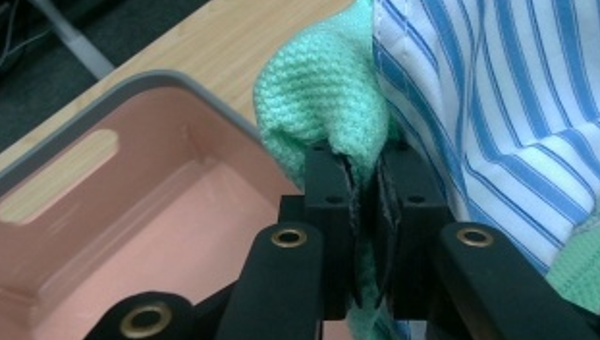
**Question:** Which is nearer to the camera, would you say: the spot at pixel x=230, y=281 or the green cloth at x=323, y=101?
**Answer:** green cloth at x=323, y=101

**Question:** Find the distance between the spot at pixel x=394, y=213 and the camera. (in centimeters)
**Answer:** 8.1

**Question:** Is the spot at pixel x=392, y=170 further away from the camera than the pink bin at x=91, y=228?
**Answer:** no

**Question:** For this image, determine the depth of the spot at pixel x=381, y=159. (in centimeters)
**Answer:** 9.8

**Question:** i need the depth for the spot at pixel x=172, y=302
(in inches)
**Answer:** 2.5

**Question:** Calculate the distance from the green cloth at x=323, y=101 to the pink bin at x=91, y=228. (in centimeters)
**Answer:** 26.5

